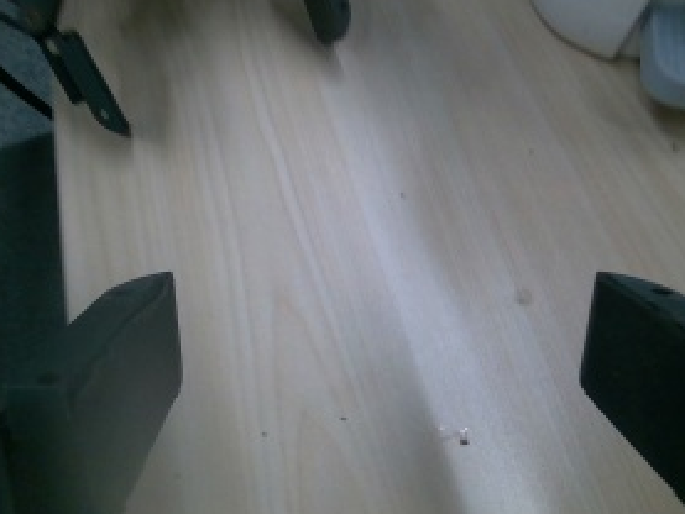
closer to camera: the point at [530, 413] or the point at [574, 181]?
[a] the point at [574, 181]
[b] the point at [530, 413]
b
Quick one: depth of the point at [186, 92]?
[a] 5.8 cm
[b] 11.4 cm
[c] 22.3 cm
[d] 3.0 cm
c
depth of the point at [582, 40]
[a] 15.7 cm
[b] 22.5 cm
b
How far is the point at [280, 453] to the point at [312, 322]?
[a] 1.3 cm
[b] 0.7 cm
[c] 2.4 cm
[d] 4.3 cm
d
How far back from the lens is the point at [312, 322]?
[a] 27.1 cm
[b] 17.9 cm
b
The point at [574, 181] from the point at [582, 40], distance?
[a] 6.7 cm
[b] 14.4 cm
[c] 30.9 cm
a
depth of the point at [280, 453]
[a] 16.1 cm
[b] 8.3 cm
[c] 61.7 cm
[d] 31.5 cm
a
